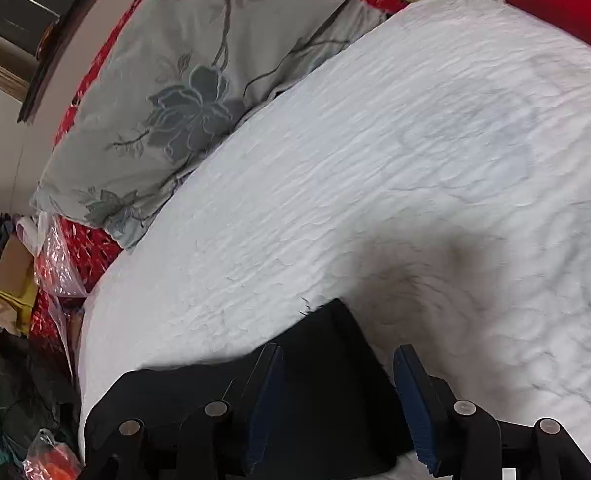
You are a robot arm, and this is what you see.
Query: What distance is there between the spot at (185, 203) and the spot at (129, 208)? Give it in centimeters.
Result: 19.2cm
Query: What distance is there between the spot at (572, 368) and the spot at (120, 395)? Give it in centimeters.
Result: 43.3cm
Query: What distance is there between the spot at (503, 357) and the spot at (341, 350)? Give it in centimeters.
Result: 9.1cm
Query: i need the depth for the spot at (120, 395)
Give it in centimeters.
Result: That's 29.8cm.
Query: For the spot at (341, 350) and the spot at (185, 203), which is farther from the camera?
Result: That would be the spot at (185, 203).
